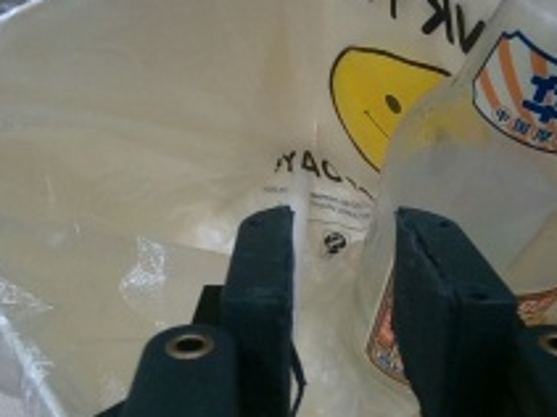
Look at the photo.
The depth of point 384,397 is 9.1 in.
Of point 265,162 and point 497,333, the more remote from the camera is point 265,162.
The estimated depth of point 286,48 from the camera is 9.2 in.
Point 426,273 and point 265,162 sit about 7.7 in from each other.
The z-distance from the camera to point 426,273 is 3.3 in.
The camera sees point 294,117 at a depth of 10.5 in.
